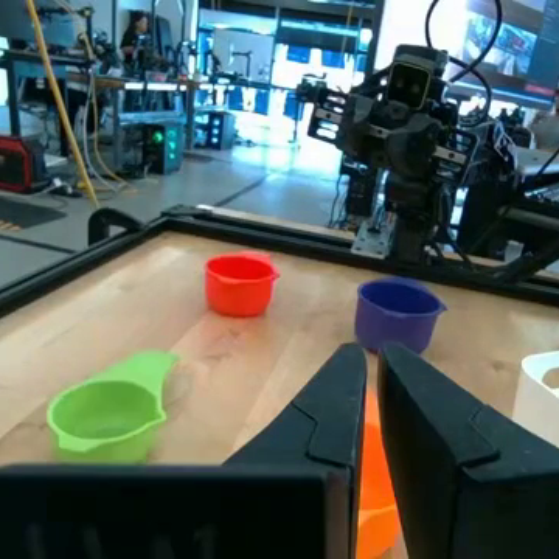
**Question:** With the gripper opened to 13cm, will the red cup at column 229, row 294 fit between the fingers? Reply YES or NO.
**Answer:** YES

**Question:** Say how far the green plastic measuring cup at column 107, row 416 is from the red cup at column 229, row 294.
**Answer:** about 19.7cm

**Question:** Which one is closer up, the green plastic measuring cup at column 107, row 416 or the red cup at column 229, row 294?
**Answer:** the green plastic measuring cup

